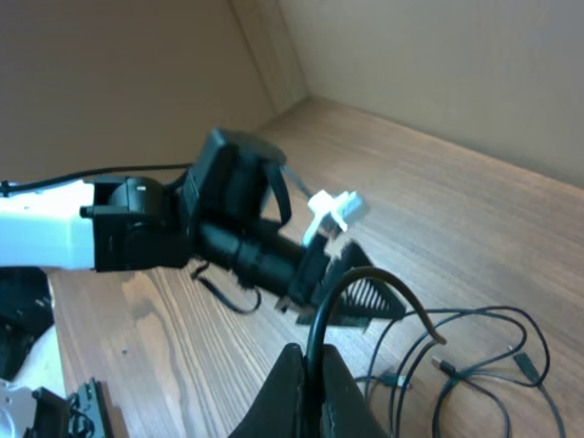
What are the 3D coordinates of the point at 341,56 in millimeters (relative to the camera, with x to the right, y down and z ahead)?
(110, -357, 860)

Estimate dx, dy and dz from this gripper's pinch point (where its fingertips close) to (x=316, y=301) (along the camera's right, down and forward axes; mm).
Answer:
(16, 33, 232)

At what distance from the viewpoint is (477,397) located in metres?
0.424

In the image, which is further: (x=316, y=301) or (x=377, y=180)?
(x=377, y=180)

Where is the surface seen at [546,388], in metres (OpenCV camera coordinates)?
(0.272, 0.181, 0.403)

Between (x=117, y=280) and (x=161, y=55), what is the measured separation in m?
0.478

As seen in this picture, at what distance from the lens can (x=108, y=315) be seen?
29.41 inches

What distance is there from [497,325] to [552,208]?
0.211 meters

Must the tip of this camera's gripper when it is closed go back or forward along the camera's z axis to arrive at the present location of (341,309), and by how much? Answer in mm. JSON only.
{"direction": "forward", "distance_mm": 224}

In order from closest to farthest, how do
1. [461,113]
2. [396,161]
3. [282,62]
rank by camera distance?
[461,113], [396,161], [282,62]

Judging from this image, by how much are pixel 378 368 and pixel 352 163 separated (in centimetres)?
42.9

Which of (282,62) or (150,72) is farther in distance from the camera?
(282,62)

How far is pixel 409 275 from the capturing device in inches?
22.25

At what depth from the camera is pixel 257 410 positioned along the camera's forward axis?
6.3 centimetres

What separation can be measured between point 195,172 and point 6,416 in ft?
1.011

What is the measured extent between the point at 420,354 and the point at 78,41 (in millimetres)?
809

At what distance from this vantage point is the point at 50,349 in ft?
6.030

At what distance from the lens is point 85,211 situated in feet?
0.991

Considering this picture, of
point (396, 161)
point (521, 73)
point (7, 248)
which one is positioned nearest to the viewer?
point (7, 248)

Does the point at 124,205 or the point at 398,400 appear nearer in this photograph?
the point at 124,205

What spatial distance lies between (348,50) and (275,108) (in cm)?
28.1

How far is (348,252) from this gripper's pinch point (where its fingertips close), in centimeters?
24.1

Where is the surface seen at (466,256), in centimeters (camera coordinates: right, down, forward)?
(25.0, 5.3, 55.0)

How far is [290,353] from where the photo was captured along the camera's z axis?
0.277 feet

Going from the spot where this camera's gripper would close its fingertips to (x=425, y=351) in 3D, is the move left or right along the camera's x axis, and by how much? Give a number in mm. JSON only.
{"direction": "right", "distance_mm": 161}

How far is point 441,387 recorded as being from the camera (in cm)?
44.5

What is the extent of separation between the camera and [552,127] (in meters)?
0.547
